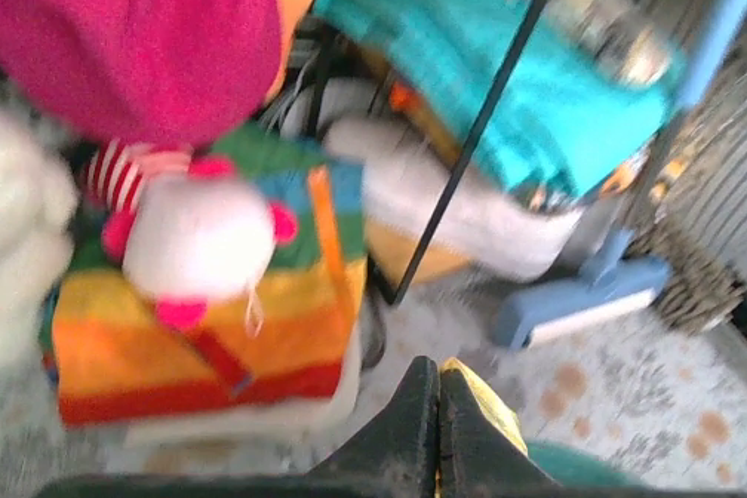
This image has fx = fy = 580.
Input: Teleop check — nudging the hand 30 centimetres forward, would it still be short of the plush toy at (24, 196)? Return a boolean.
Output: False
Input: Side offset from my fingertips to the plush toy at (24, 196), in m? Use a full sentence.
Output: The horizontal offset in the image from the tool tip to the plush toy at (24, 196) is 0.276 metres left.
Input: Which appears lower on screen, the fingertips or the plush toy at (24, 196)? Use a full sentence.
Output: In the shot, the fingertips appear lower than the plush toy at (24, 196).
